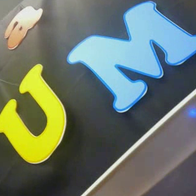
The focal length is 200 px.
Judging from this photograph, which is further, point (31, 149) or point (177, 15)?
point (31, 149)

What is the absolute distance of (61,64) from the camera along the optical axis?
669 mm

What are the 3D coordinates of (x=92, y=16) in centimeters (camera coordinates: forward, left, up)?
(67.9, 5.1, 34.1)

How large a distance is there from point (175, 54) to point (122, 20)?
0.234 meters

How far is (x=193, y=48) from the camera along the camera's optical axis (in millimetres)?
518

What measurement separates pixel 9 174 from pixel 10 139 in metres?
0.146

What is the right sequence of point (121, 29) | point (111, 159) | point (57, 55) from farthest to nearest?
point (57, 55), point (121, 29), point (111, 159)

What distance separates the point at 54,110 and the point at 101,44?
27.0 cm

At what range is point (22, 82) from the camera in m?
0.729

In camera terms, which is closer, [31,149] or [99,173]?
[99,173]

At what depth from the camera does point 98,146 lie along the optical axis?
0.557 metres

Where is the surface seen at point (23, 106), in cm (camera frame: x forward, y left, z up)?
(69.8, 27.6, -1.5)

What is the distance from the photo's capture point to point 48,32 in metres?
0.745

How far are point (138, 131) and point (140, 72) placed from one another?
0.620 ft

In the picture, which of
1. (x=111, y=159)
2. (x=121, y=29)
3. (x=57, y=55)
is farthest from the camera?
(x=57, y=55)

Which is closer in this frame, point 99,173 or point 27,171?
point 99,173

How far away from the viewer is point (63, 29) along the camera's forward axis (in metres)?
0.715

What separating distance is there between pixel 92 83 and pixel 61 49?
0.206 metres

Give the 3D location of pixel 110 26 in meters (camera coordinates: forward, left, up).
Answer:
(0.637, -0.016, 0.277)

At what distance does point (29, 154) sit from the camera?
645 mm

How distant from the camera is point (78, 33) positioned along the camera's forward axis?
26.69 inches

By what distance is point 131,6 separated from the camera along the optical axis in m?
0.633

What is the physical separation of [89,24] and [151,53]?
26.7 centimetres
